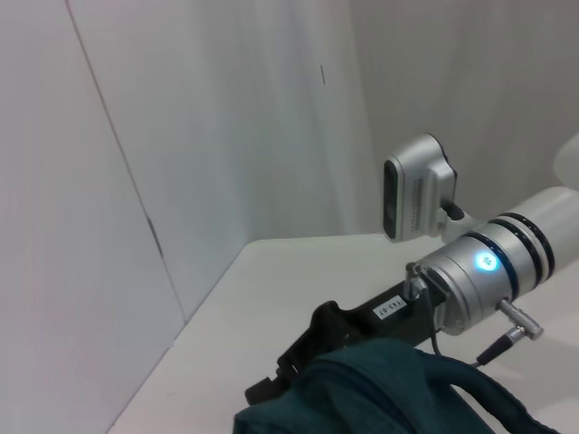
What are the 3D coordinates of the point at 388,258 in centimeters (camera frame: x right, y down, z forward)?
(14.3, 5.3, 75.3)

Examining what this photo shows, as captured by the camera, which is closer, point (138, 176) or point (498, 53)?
point (138, 176)

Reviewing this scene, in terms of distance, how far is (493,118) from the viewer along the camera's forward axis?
1.350 m

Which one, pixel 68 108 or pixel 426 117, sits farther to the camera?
pixel 426 117

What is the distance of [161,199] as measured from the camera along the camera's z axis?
2.052 feet

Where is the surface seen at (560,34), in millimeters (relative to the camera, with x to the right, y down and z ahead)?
(611, -409, 1228)

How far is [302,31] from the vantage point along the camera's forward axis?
41.89 inches

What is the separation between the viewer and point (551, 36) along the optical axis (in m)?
1.235

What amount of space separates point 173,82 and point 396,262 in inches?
14.44

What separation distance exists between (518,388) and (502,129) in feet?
3.202

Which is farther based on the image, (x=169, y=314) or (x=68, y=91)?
(x=169, y=314)

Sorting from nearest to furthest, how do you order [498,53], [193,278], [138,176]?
[138,176] < [193,278] < [498,53]

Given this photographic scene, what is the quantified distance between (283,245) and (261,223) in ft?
0.172

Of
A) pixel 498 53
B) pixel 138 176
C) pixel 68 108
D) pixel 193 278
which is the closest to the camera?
pixel 68 108

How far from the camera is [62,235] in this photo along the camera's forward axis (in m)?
0.487

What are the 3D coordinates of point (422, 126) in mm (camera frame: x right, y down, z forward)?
(358, -242, 1432)

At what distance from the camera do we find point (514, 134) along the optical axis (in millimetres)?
1337

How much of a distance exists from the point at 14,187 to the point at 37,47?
122 mm

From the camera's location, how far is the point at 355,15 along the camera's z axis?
4.521 ft

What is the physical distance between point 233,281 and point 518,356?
39.2cm

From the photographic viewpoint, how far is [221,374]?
0.615 meters

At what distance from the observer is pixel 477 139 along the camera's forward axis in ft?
4.528

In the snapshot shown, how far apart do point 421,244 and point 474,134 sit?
0.722 m
